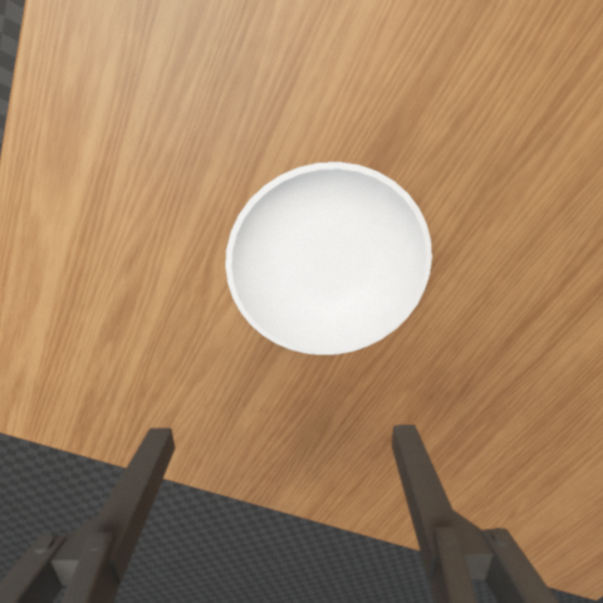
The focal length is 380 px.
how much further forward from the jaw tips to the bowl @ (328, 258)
12.8 centimetres
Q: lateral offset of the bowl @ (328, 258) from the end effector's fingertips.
Right: 2.5 centimetres
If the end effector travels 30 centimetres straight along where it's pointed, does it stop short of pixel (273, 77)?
No
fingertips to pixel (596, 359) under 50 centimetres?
Yes
